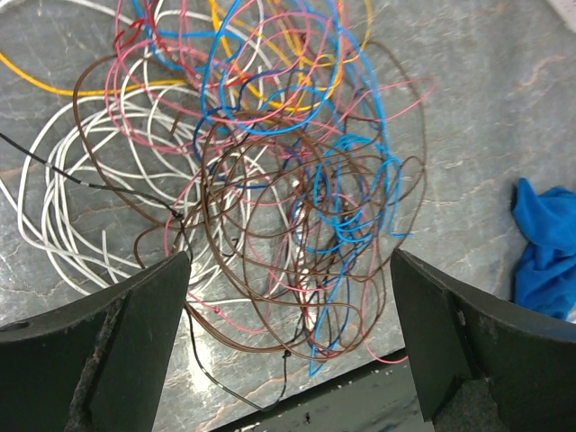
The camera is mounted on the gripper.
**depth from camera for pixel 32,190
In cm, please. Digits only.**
18.3

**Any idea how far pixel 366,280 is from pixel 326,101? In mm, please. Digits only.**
155

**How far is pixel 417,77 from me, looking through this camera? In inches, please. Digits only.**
13.6

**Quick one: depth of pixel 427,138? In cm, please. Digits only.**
35.7

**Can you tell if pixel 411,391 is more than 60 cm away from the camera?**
no

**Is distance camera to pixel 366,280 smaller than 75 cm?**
yes

